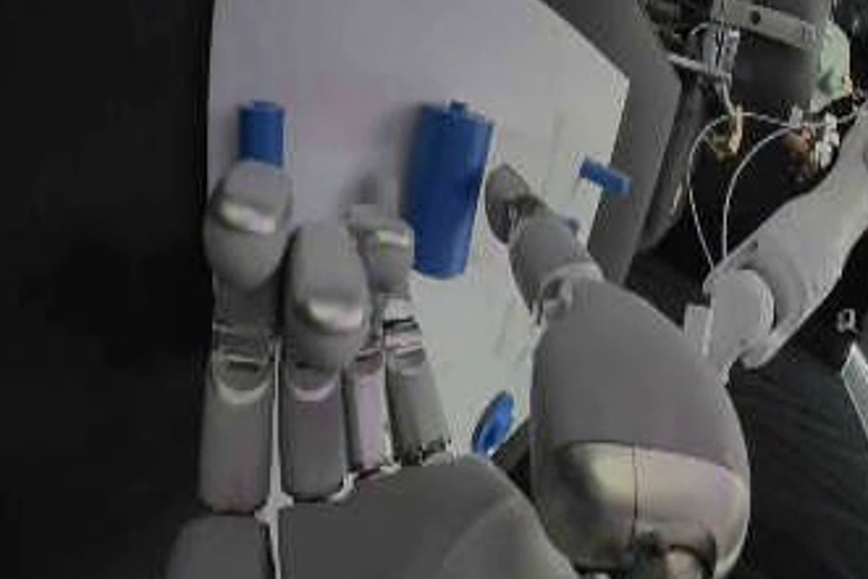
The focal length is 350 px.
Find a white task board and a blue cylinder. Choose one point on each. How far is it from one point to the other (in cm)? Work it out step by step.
White task board: pixel (339, 6), depth ≈ 11.0 cm
Blue cylinder: pixel (452, 145), depth ≈ 14.7 cm
Offset across the image ≈ 5.2 cm
Depth offset = 14.7 − 11.0 = 3.7 cm
Straight-line distance = √(offset across the image² + depth offset²) = √(5.2² + 3.7²) = 6.4 cm
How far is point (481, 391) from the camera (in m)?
0.315
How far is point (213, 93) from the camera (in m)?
0.089
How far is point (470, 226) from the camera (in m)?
0.168
